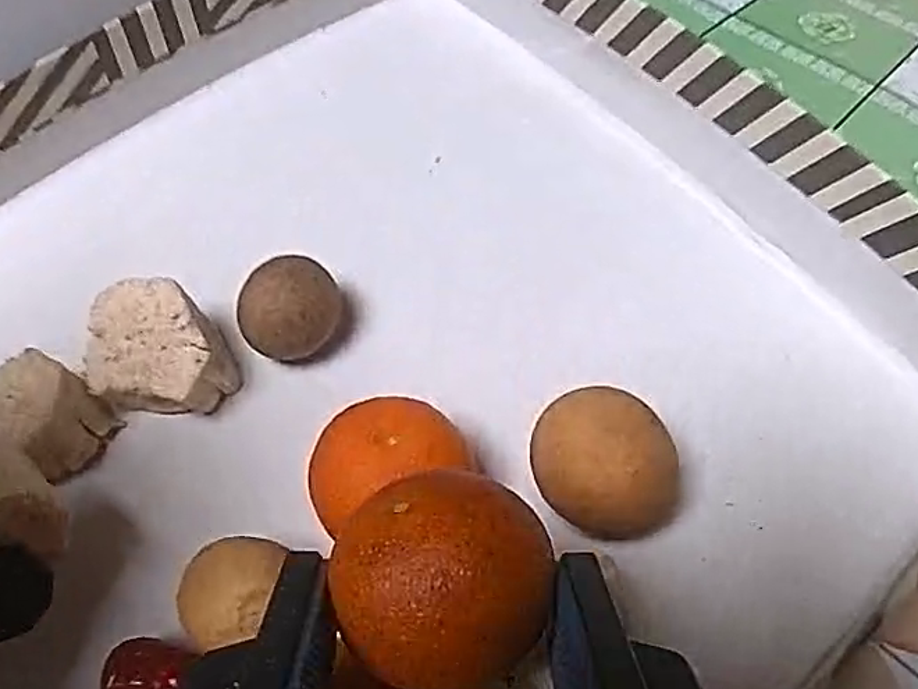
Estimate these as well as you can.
I need to know whether the round brown fruit @ (438, 569) is narrow enough for fingers that open to 0.7 inches. Is it?
a: No
b: Yes
a
In the photo, does the round tan fruit @ (221, 595) lie right or left of the round brown fruit @ (438, 569)?
a: right
b: left
b
